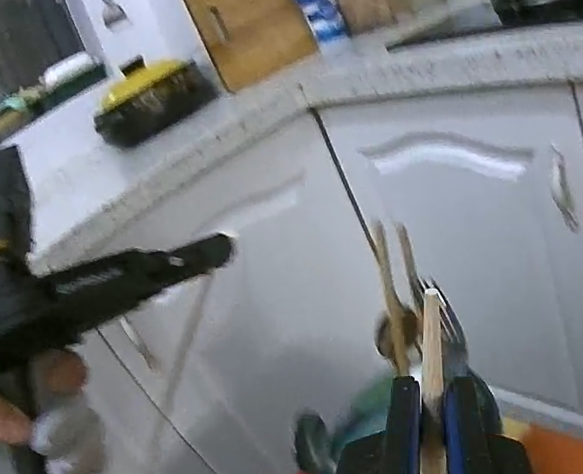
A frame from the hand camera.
Distance from camera: which is greater, the point at x=76, y=141 or the point at x=62, y=275? Answer: point at x=76, y=141
From the camera, how far is the point at x=278, y=470? Answer in meters. Answer: 0.901
distance from camera to the point at x=558, y=331? Answer in meters. Answer: 0.713
Looking at this photo, what's the depth of the point at x=225, y=461? Answer in meters. Answer: 0.838
Tell me the distance between the camera and the point at x=517, y=64. Answer in meters. Answer: 0.501
How much distance lies between the point at x=225, y=461 and the point at x=278, y=470, point to point? Answer in meters. Answer: 0.117
Give me the depth of the point at x=542, y=113. Answer in meters. Answer: 0.535
